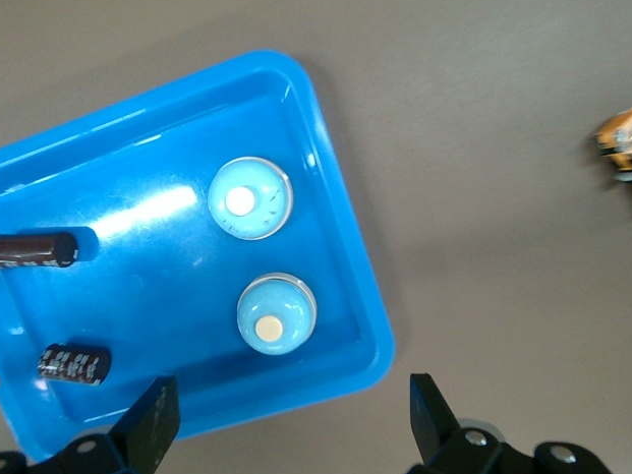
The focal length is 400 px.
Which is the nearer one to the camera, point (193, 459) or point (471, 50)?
point (471, 50)

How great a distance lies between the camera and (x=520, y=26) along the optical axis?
0.930 ft

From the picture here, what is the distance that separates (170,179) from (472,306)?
10.44 inches

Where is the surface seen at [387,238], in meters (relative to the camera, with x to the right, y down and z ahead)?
(0.057, 0.001, 0.314)

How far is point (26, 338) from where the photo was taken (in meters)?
0.338

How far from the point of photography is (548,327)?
0.315 meters

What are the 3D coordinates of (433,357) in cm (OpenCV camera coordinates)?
(9.8, 10.1, 32.7)

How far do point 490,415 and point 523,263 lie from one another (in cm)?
13.3

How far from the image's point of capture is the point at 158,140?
0.313 meters

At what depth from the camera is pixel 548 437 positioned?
1.081 ft

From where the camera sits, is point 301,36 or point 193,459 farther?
point 193,459

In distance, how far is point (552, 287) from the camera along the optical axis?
310 millimetres

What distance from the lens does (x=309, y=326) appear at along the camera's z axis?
301 mm

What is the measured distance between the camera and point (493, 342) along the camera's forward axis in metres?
0.321

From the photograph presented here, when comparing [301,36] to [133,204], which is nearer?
[301,36]

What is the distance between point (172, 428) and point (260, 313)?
0.147 m

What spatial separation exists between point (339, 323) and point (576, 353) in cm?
19.5
